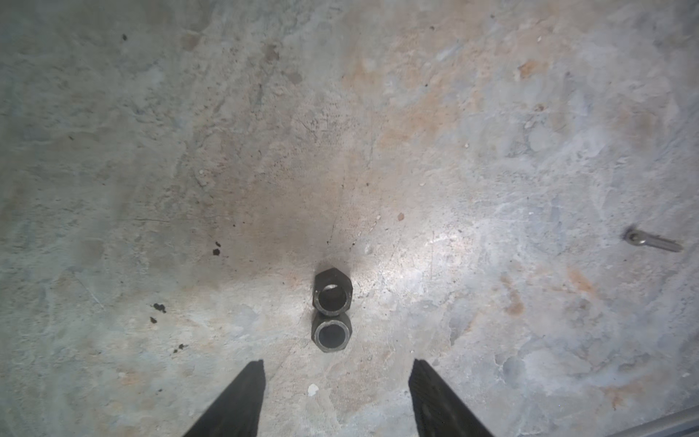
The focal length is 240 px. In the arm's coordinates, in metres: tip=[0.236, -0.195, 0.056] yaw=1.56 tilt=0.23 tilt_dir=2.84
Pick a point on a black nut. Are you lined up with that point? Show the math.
Black nut: at (333, 284)
Going straight down, the gripper lands at: (330, 310)
Gap right in the picture ≈ 0.002 m
Gap up in the picture ≈ 0.013 m
Picture right, in the arm's axes = (cos(yaw), sin(yaw)) = (cos(1.56), sin(1.56)) = (0.011, 1.000)
Picture up, in the arm's axes = (-sin(yaw), cos(yaw)) = (-1.000, 0.011)
Move = gap right × picture right + gap up × picture up = 0.002 × (0.011, 1.000) + 0.013 × (-1.000, 0.011) = (-0.013, 0.002) m
Goal = tip + move = (0.236, -0.195) + (-0.013, 0.002) = (0.223, -0.193) m
Distance to move = √((-0.013)² + 0.002²) = 0.013 m
Lined up (within 0.02 m)? 0.013 < 0.02, so yes
